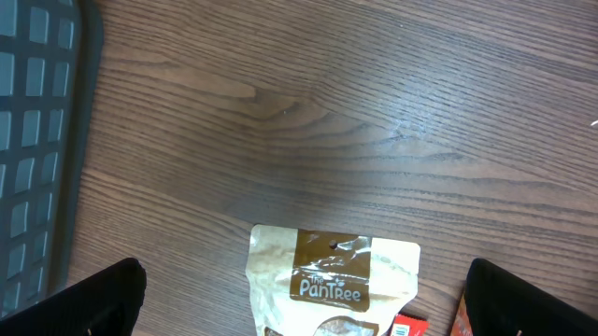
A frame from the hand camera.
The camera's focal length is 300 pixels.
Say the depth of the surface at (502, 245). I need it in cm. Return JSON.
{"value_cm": 27.1}
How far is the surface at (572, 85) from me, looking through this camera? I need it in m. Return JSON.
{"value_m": 0.242}
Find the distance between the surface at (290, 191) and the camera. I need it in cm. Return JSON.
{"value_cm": 28.1}
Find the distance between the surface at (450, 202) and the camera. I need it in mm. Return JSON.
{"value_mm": 269}
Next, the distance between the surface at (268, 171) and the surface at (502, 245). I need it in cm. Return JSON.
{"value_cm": 22.2}
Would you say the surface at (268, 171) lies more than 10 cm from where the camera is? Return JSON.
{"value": true}
